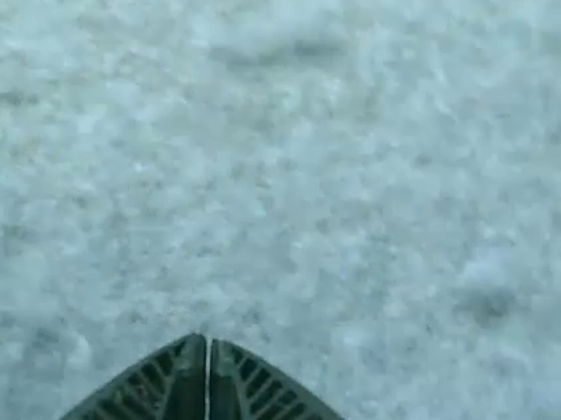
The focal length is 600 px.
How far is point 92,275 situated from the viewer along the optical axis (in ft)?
0.48

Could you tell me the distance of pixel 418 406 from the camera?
13.9 centimetres

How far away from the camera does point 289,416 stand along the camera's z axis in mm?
101

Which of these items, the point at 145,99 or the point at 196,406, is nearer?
the point at 196,406

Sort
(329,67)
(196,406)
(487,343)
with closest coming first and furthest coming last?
(196,406) < (487,343) < (329,67)

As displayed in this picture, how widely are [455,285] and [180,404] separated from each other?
7.4cm

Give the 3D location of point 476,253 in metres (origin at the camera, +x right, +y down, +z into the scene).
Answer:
(0.048, 0.011, 0.150)

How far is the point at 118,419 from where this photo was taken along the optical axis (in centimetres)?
9.7

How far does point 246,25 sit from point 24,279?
8.9 cm

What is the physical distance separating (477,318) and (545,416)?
2.6cm

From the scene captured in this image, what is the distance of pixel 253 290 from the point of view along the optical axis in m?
0.15

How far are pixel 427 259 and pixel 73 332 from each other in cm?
8.8

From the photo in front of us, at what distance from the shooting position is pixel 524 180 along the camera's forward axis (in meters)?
0.15

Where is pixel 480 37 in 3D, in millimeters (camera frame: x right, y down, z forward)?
(53, -46, 167)

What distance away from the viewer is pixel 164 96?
0.526 ft

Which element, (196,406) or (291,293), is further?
(291,293)

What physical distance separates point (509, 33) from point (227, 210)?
89 millimetres

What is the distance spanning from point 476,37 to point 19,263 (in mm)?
133

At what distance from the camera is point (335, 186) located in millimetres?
154

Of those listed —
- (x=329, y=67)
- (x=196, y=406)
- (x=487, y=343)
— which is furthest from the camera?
(x=329, y=67)

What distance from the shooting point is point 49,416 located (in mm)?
136

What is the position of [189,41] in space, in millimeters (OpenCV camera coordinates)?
(-25, -46, 165)

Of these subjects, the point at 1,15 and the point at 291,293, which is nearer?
the point at 291,293
